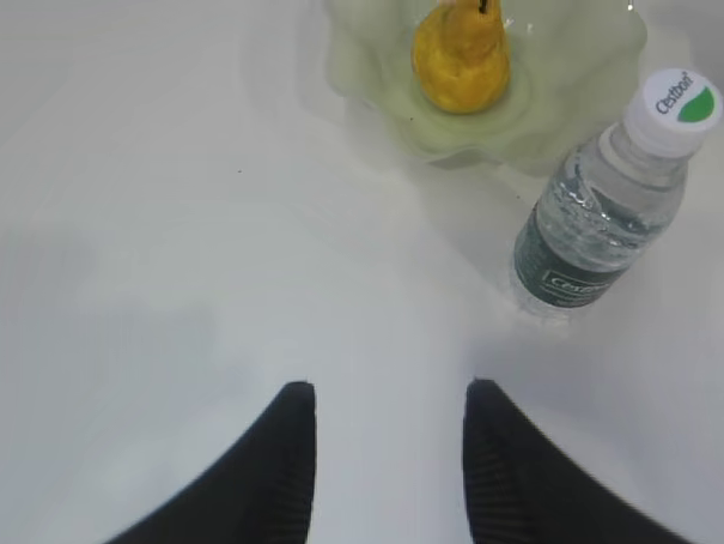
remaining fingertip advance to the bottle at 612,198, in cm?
around 15.3 centimeters
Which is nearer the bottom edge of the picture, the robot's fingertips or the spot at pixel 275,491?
the spot at pixel 275,491
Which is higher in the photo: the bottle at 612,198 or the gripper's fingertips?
the bottle at 612,198
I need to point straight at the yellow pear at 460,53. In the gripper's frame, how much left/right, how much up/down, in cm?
right by 4.8 centimeters, up by 6.5 centimeters
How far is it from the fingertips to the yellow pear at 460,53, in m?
around 0.317 meters
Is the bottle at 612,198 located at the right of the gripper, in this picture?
yes
